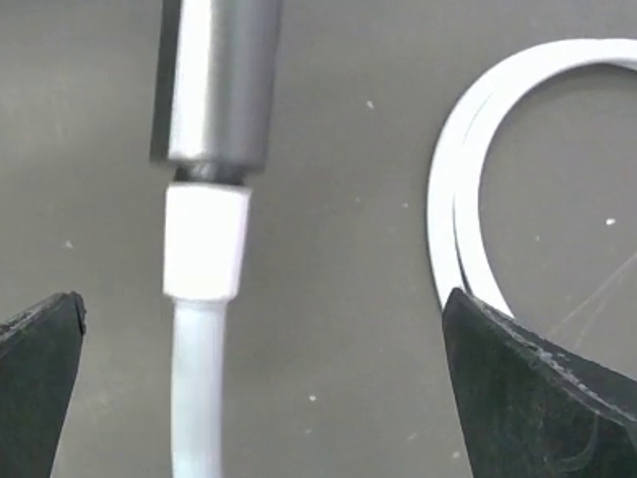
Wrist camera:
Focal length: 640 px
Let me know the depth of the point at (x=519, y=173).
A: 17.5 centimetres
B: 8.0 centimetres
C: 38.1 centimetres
C
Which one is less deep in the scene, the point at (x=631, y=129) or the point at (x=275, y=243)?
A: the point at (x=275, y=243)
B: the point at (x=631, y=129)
A
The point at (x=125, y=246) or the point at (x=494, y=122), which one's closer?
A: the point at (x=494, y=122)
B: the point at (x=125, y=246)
B
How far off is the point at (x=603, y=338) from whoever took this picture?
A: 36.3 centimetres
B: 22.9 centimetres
A
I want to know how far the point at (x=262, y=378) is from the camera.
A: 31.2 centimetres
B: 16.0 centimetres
A
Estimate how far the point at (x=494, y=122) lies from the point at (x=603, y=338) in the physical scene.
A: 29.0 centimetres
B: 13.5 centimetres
B
